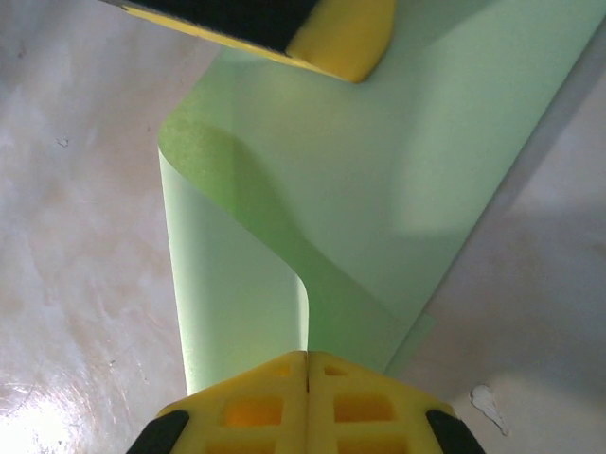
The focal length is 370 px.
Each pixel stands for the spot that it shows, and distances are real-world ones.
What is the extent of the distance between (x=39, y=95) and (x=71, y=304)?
3.79 inches

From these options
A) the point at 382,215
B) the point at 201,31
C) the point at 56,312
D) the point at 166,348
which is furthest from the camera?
the point at 56,312

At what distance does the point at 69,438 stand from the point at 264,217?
11.8 cm

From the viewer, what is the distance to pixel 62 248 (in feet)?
0.498

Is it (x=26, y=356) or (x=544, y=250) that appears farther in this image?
(x=26, y=356)

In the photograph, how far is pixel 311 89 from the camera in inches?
4.36

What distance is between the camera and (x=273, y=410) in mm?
71

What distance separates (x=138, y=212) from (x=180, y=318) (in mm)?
43

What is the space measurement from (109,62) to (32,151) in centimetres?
5.5

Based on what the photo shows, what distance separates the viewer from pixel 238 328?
0.375ft

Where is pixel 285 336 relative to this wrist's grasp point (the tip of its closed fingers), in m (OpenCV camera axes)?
(-0.006, -0.005, 0.015)

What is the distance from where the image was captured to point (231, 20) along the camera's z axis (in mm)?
66

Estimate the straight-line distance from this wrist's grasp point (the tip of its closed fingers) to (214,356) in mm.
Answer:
37

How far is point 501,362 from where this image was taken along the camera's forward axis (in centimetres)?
8.9

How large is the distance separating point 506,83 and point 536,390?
75 mm

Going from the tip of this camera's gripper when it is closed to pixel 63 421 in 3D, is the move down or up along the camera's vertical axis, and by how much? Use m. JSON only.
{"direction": "down", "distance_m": 0.039}

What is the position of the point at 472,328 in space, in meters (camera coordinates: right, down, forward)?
(0.042, 0.024, 0.092)

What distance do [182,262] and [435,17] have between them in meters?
0.106

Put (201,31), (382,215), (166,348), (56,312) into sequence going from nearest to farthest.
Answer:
(201,31) → (382,215) → (166,348) → (56,312)

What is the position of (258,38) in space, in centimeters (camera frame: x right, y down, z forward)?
(-0.8, -3.6, 7.0)

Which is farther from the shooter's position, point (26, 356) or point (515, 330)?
point (26, 356)

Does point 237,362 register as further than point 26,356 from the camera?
No

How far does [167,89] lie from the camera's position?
0.136 metres

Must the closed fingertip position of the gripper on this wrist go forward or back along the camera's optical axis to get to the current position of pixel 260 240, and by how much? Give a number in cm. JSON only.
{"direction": "forward", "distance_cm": 2.1}

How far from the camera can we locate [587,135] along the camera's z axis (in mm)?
85

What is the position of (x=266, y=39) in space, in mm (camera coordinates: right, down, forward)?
(-7, -37, 71)

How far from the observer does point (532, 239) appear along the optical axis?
0.289ft
